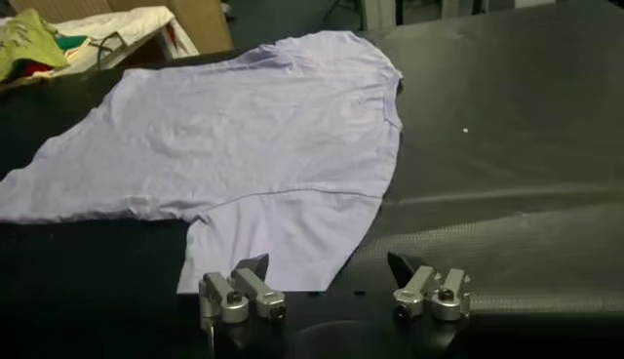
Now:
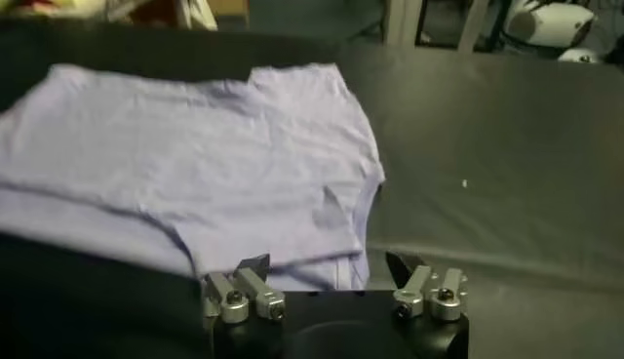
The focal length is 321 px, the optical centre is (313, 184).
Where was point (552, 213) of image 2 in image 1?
[561, 138]
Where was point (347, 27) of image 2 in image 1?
hidden
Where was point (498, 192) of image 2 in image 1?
[501, 131]
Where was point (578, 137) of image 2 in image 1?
[572, 67]
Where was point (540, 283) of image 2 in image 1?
[563, 203]
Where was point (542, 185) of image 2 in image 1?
[545, 116]
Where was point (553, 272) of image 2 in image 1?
[575, 191]
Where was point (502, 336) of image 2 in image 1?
[534, 260]
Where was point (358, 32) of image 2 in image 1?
hidden
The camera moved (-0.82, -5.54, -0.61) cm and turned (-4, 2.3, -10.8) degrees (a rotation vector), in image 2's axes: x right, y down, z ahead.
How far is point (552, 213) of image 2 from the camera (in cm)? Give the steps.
Same point in image 1: (561, 138)
Lens distortion: small
With the camera's turn undone = (561, 138) rotated by (4, -2.3, 10.8) degrees = (549, 162)
Disparity in y = 162 - 213 = -51 px
Pixels from centre = 162 - 184 = -22 px
Depth = (focal length · move down - pixels from centre · move ahead) / disparity = (321 · (-5.54) - (-22) · (-0.61)) / (-51) = (-1778.34 - 13.42) / (-51) = -1791.76 / (-51) = 35.1 cm
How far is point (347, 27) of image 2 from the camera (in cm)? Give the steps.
Same point in image 1: hidden, so can't triangulate
Estimated depth ≈ 269.5 cm
